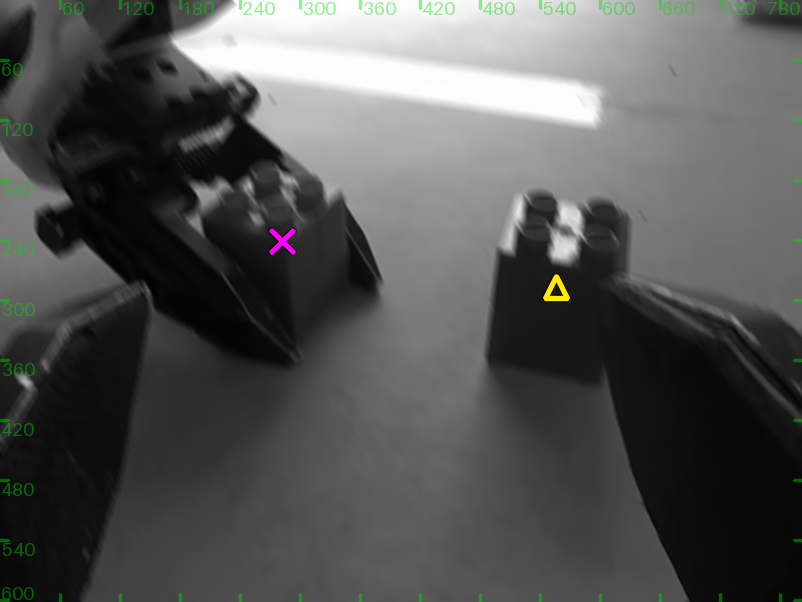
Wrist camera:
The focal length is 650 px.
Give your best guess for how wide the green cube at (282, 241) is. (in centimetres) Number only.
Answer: 3.7
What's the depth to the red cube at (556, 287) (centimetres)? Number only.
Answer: 16.0
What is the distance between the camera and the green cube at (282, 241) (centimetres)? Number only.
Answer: 18.1
